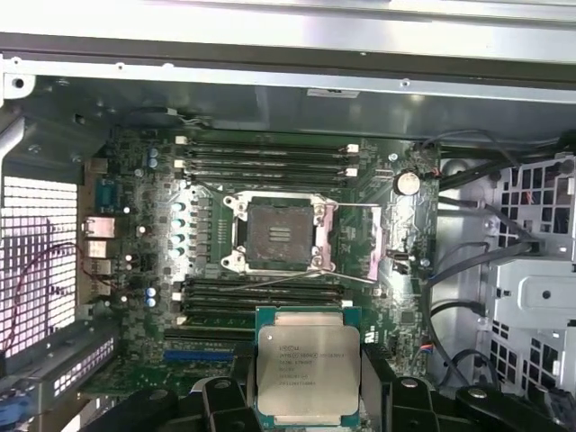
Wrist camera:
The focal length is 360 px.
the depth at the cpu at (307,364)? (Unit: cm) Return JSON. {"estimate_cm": 14.4}
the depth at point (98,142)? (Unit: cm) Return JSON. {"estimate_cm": 26.5}
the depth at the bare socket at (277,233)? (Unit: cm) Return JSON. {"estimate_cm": 32.2}
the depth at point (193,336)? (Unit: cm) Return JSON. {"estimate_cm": 32.5}
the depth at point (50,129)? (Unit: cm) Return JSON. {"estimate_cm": 21.0}
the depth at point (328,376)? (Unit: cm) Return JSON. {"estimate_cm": 14.4}
